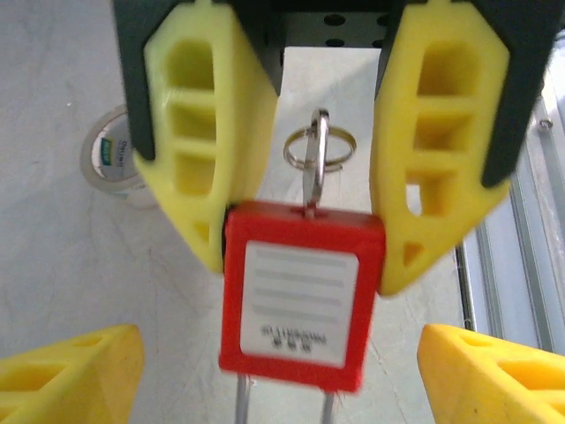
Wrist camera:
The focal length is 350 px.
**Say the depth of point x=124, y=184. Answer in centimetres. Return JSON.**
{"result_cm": 32.2}

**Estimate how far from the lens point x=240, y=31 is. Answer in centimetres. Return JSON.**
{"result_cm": 7.6}

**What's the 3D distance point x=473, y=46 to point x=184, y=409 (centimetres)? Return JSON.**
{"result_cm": 31.5}

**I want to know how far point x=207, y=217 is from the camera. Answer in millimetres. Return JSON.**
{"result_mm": 84}

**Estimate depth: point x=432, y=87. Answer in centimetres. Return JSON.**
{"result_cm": 7.5}

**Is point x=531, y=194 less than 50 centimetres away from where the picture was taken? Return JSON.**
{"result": true}

